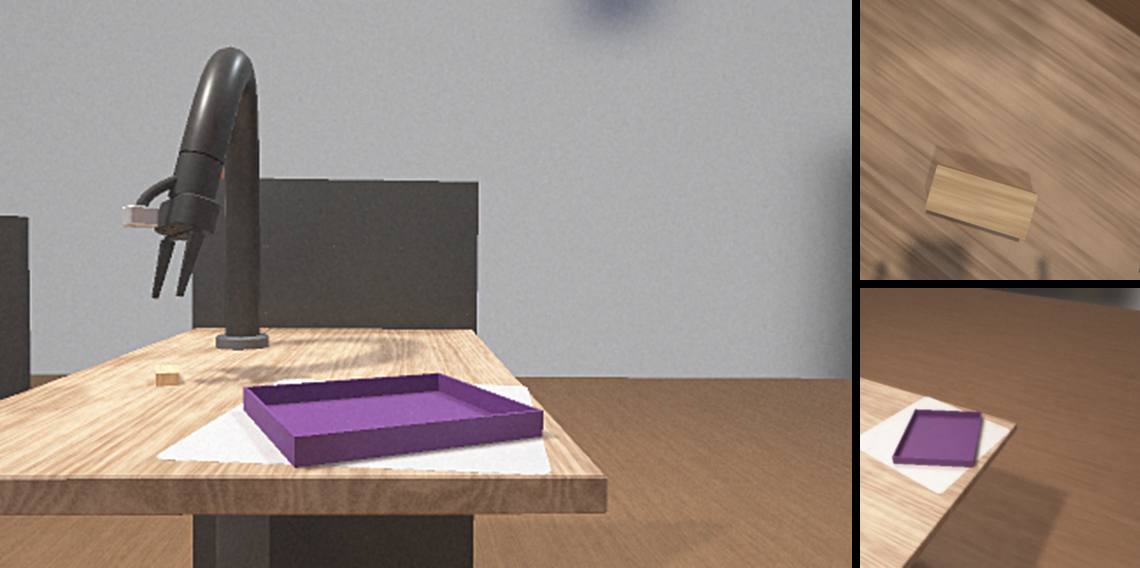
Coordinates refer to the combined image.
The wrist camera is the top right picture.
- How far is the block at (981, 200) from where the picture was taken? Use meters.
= 0.174
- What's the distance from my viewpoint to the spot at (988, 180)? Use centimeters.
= 17.5
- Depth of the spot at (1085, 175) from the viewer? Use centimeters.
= 19.6
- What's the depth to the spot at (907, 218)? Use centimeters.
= 18.6
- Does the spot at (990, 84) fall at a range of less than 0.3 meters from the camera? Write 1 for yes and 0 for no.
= 1
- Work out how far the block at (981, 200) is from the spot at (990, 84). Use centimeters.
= 7.4
